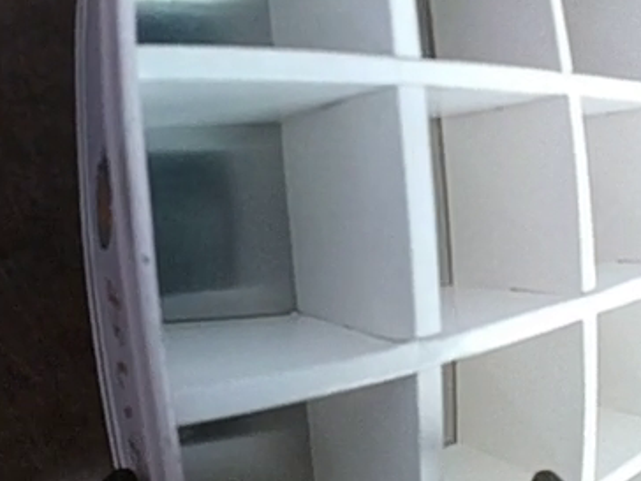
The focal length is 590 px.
The point at (613, 194) lies at roughly 15.0 centimeters from the camera.
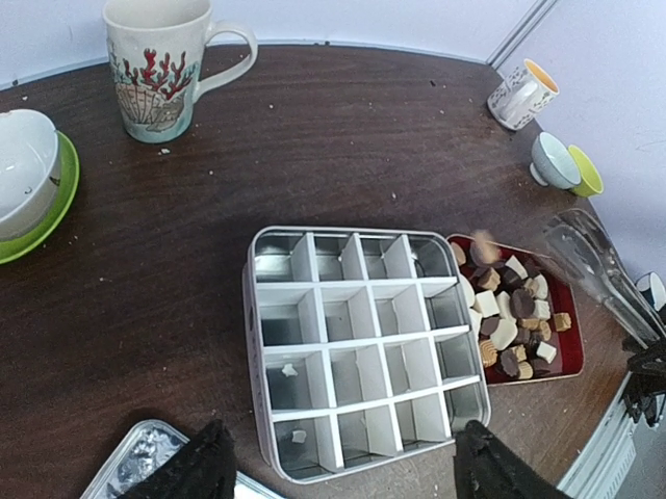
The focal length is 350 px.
The point at (507, 331) lies at roughly 34.5 centimeters from the camera.
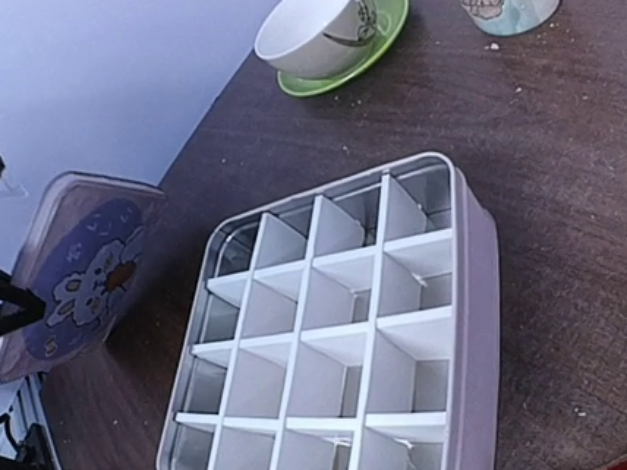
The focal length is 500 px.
The point at (500, 167) lies at roughly 28.7 centimeters from the camera.
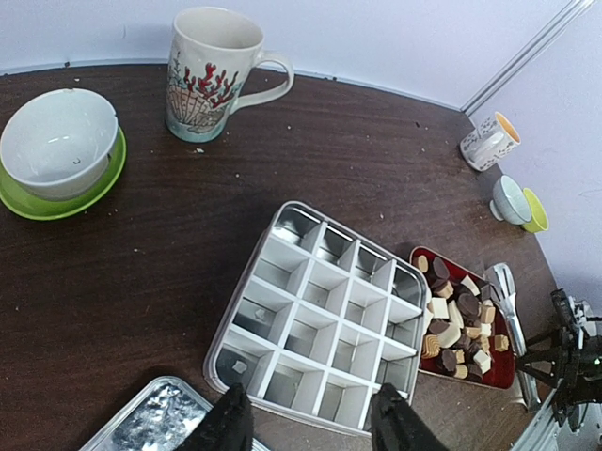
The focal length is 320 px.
The point at (261, 164) lies at roughly 37.7 centimeters from the camera.
